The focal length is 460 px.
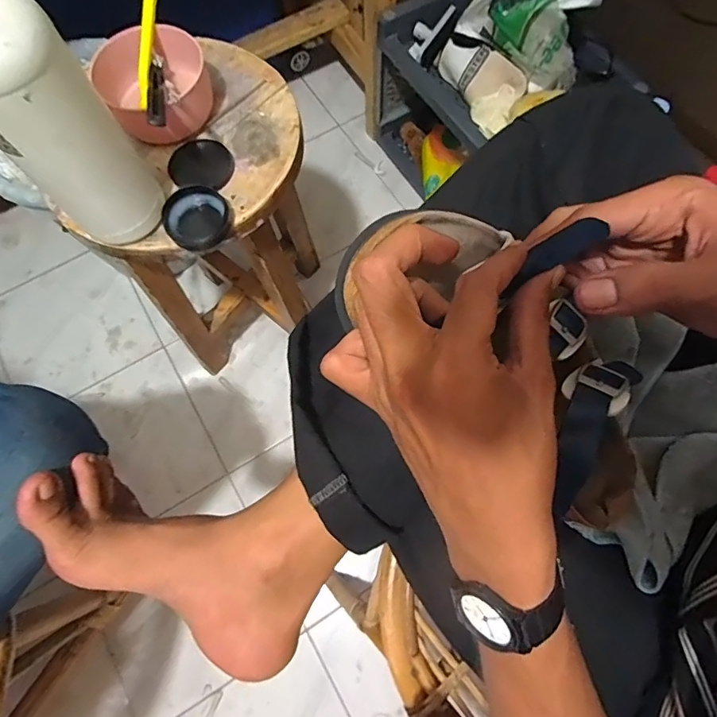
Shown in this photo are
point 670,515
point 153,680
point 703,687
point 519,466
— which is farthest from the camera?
point 153,680

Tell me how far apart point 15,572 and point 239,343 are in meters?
0.62

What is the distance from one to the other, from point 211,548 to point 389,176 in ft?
3.08

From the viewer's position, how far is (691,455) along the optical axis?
0.33m

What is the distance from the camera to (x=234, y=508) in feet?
2.73

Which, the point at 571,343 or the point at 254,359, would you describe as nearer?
the point at 571,343

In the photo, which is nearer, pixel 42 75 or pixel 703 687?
pixel 703 687

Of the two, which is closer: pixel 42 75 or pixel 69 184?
pixel 42 75

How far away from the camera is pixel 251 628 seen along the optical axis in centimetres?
33.7

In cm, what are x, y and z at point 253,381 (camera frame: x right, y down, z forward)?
(-20.9, 4.6, 91.6)

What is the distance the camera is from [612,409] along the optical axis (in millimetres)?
231

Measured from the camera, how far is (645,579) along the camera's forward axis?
308 mm

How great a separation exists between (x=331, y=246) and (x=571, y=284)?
75.3 cm

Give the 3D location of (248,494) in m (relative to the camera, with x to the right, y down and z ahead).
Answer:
(-0.201, 0.248, 0.846)

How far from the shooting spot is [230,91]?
51.8 cm

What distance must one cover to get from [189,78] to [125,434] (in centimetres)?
64.6

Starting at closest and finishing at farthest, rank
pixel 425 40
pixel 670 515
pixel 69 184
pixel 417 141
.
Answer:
1. pixel 670 515
2. pixel 69 184
3. pixel 425 40
4. pixel 417 141

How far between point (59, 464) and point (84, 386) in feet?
2.12

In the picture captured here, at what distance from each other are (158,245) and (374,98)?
2.384 ft

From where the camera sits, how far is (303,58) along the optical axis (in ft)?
3.71

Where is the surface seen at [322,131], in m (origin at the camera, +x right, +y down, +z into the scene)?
(-0.086, -0.541, 1.102)

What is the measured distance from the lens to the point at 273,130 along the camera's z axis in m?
0.50

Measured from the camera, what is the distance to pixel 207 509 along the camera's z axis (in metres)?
0.83
